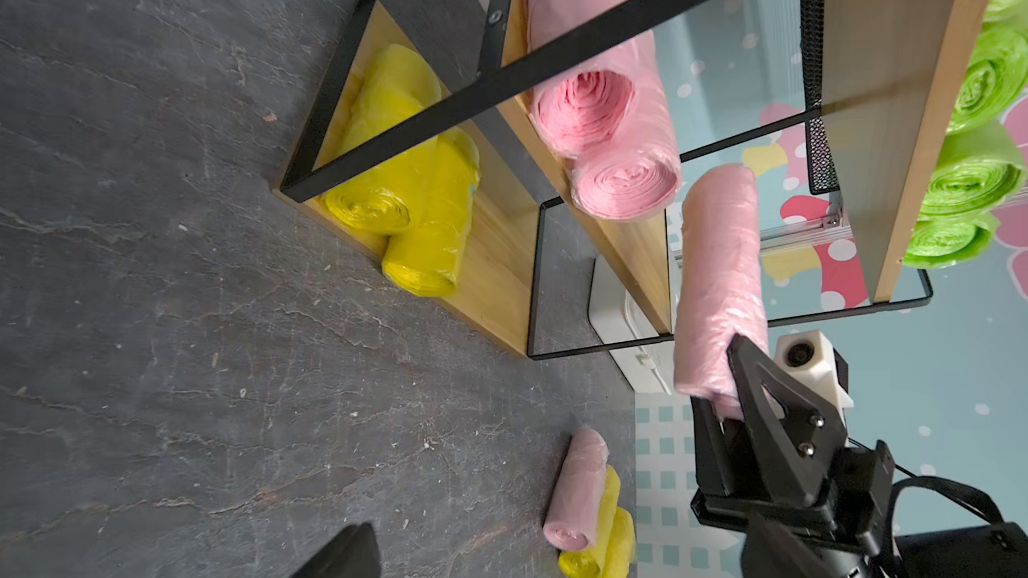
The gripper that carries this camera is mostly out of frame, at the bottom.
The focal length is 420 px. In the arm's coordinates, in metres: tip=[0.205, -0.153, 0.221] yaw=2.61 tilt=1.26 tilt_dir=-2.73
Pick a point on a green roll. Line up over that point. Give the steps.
Green roll: at (978, 176)
Where the gripper would land: (143, 532)
Gap right in the image ≈ 0.184 m
Gap up in the image ≈ 0.167 m
Image right, in the arm's axes = (cos(yaw), sin(yaw)) = (cos(2.61), sin(2.61)) = (-0.862, 0.507)
Image up, in the arm's axes = (-sin(yaw), cos(yaw)) = (-0.507, -0.862)
Move = gap right × image right + gap up × image up = 0.184 × (-0.862, 0.507) + 0.167 × (-0.507, -0.862) = (-0.243, -0.051) m
Goal = tip + move = (0.205, -0.153) + (-0.243, -0.051) = (-0.038, -0.204) m
Length of the move = √((-0.243)² + (-0.051)²) = 0.248 m
Lined up before moving (within 0.02 m)? 0.248 ≥ 0.02, so no
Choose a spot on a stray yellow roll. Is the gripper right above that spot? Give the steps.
Stray yellow roll: at (579, 567)
Where the gripper would land: (143, 532)
Gap right in the image ≈ 0.395 m
Gap up in the image ≈ -0.047 m
Image right, in the arm's axes = (cos(yaw), sin(yaw)) = (cos(2.61), sin(2.61)) = (-0.862, 0.507)
Image up, in the arm's axes = (-sin(yaw), cos(yaw)) = (-0.507, -0.862)
Move = gap right × image right + gap up × image up = 0.395 × (-0.862, 0.507) + (-0.047) × (-0.507, -0.862) = (-0.317, 0.241) m
Goal = tip + move = (0.205, -0.153) + (-0.317, 0.241) = (-0.112, 0.088) m
Length of the move = √((-0.317)² + 0.241²) = 0.398 m
Lined up (within 0.02 m)? 0.398 ≥ 0.02, so no
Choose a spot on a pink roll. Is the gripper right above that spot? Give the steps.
Pink roll: at (722, 310)
Where the gripper would land: (143, 532)
Gap right in the image ≈ 0.126 m
Gap up in the image ≈ 0.099 m
Image right, in the arm's axes = (cos(yaw), sin(yaw)) = (cos(2.61), sin(2.61)) = (-0.862, 0.507)
Image up, in the arm's axes = (-sin(yaw), cos(yaw)) = (-0.507, -0.862)
Move = gap right × image right + gap up × image up = 0.126 × (-0.862, 0.507) + 0.099 × (-0.507, -0.862) = (-0.159, -0.021) m
Goal = tip + move = (0.205, -0.153) + (-0.159, -0.021) = (0.046, -0.174) m
Length of the move = √((-0.159)² + (-0.021)²) = 0.160 m
Lined up (within 0.02 m)? 0.160 ≥ 0.02, so no
